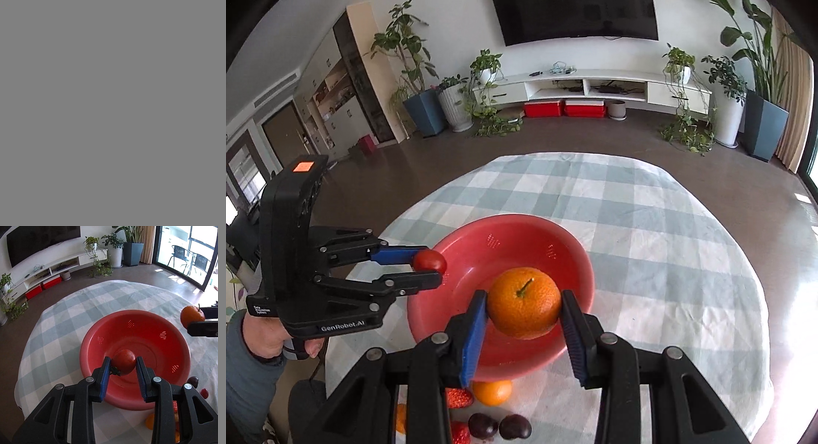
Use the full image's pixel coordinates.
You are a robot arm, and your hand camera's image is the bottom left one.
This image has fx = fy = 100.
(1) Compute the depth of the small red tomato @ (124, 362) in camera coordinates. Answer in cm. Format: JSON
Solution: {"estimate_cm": 10.6}
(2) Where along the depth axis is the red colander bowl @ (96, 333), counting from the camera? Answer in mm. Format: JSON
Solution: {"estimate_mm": 204}
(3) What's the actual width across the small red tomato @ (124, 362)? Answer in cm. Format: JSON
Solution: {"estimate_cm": 2.7}
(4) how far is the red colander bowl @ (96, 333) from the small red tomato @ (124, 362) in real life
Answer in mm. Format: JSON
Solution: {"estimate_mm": 117}
